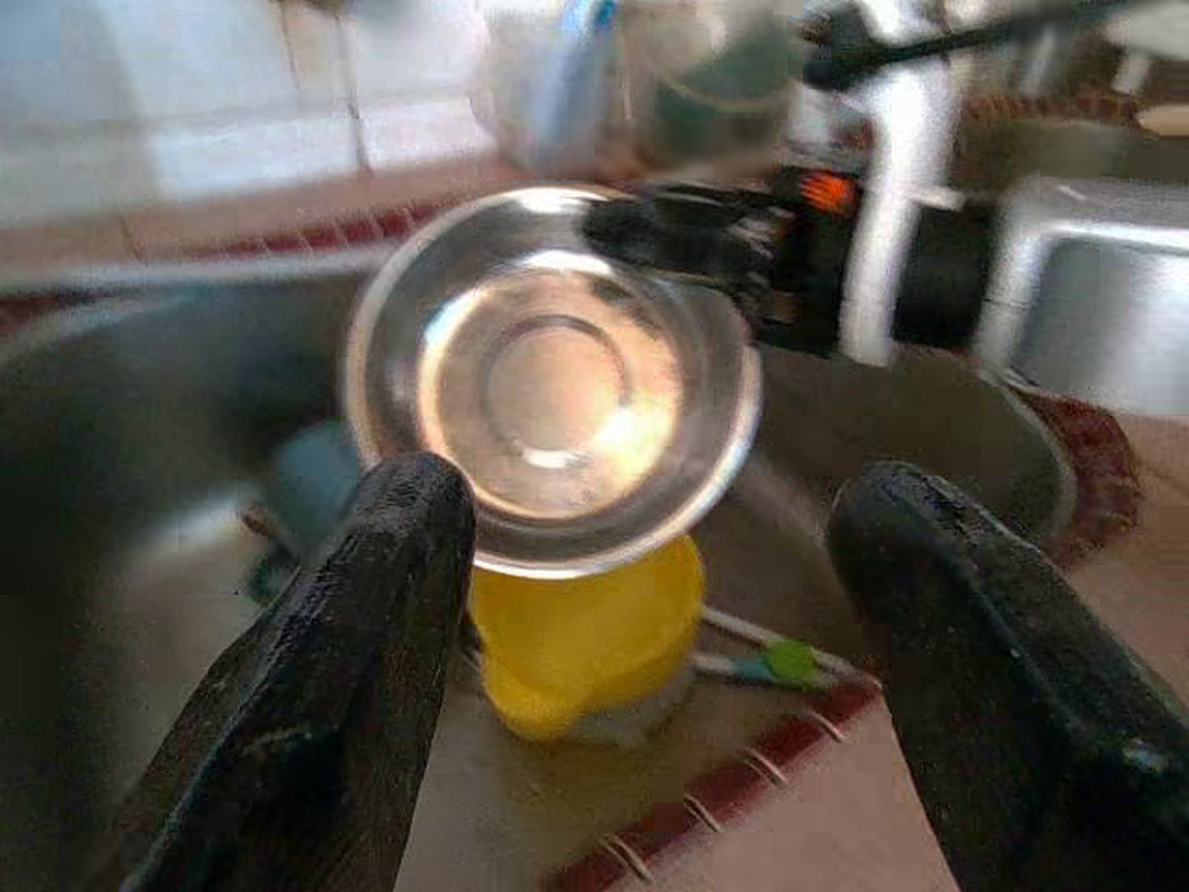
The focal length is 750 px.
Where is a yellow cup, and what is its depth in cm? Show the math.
Pixel: (580, 627)
Endpoints: (482, 659), (696, 625)
Size in pixels = sqrt((696 - 482)^2 + (659 - 625)^2) = 217 px
Actual size: about 9.1 cm
Distance = focal length * actual size / size in pixels = 750 * 9.1 / 217 = 31.5 cm
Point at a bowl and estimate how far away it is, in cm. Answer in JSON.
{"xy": [552, 381], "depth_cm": 28.4}
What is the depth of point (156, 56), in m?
0.357
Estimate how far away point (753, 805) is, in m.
0.163
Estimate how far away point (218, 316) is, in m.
0.353
